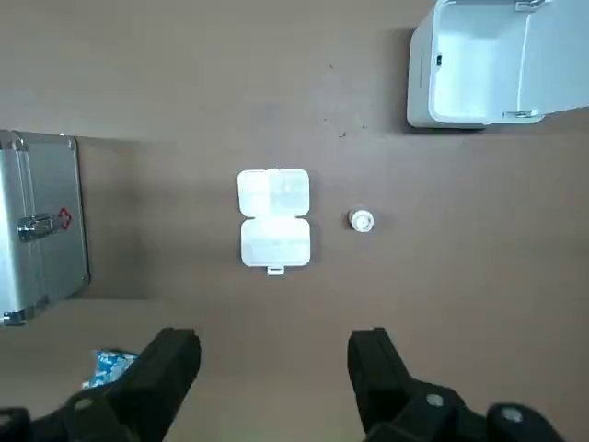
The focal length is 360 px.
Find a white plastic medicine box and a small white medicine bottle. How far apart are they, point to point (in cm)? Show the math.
White plastic medicine box: pixel (273, 218), depth ~ 56.8 cm
Small white medicine bottle: pixel (363, 221), depth ~ 54.0 cm
Difference in the image plane ~ 13.7 cm
Depth difference = 56.8 - 54.0 = 2.8 cm
Total distance = sqrt(difference in the image plane**2 + depth difference**2) = sqrt(13.7**2 + 2.8**2) = 14.0 cm
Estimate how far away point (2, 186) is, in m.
0.42
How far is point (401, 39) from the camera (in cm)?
52.9
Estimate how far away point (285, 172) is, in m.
0.54
